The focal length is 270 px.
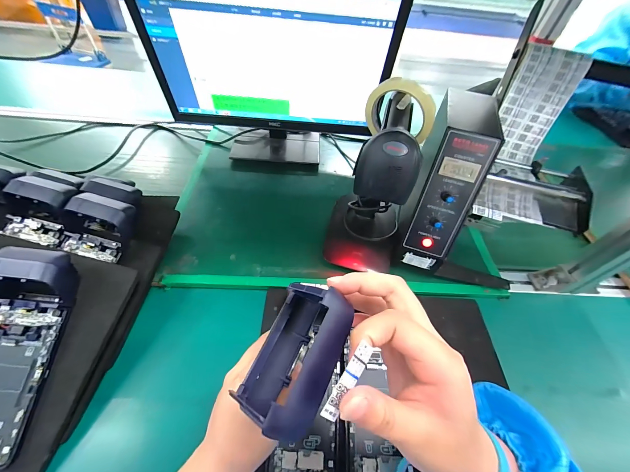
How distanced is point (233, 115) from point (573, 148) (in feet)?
3.560

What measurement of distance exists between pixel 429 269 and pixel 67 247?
54.6 cm

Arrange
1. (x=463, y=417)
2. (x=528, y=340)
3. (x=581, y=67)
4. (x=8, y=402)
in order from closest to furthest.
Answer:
(x=463, y=417) < (x=8, y=402) < (x=581, y=67) < (x=528, y=340)

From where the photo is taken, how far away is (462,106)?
0.391 metres

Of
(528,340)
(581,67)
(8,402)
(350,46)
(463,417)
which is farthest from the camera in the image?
(528,340)

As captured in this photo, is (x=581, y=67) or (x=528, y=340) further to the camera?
(x=528, y=340)

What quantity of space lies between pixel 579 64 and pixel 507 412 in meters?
0.448

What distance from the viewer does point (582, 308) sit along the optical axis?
0.480 meters

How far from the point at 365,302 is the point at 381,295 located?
0.93 inches

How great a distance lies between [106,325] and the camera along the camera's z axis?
33.2 cm

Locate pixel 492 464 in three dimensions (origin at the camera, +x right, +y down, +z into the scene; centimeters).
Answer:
(10.9, 14.0, 16.4)

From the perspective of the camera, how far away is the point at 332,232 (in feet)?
1.613

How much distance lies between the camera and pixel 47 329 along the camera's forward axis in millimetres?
317

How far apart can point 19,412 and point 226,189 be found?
1.422 feet

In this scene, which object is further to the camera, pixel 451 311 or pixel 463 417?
pixel 451 311

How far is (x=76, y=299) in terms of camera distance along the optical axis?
0.343 m

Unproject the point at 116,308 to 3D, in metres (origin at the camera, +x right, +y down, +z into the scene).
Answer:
(-0.251, 0.092, 0.339)

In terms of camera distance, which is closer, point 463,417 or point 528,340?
point 463,417

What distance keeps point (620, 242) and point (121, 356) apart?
2.399 feet

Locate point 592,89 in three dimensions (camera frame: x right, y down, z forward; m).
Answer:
(0.938, -0.494, 0.909)

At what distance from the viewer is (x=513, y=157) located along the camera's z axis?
1.390 ft

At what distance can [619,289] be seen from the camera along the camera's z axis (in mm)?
517

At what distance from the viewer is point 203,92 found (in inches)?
21.24
